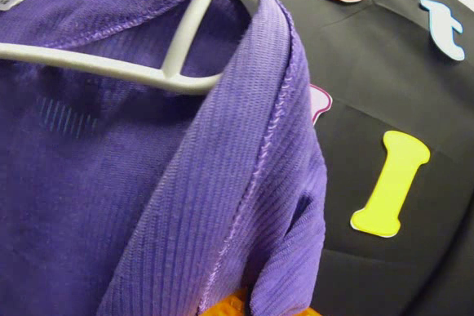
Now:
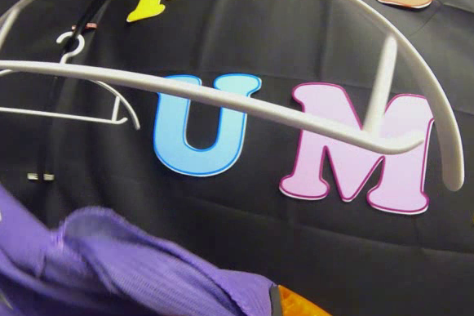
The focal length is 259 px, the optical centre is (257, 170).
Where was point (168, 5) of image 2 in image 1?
out of view
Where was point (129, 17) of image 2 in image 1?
out of view
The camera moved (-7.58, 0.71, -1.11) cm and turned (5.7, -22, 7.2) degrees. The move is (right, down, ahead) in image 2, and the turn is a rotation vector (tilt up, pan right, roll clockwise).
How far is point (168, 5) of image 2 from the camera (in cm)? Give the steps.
Same point in image 1: out of view, so can't triangulate
Depth ≈ 68.9 cm
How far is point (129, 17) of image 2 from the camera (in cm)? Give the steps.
Same point in image 1: out of view, so can't triangulate
Depth ≈ 74.2 cm
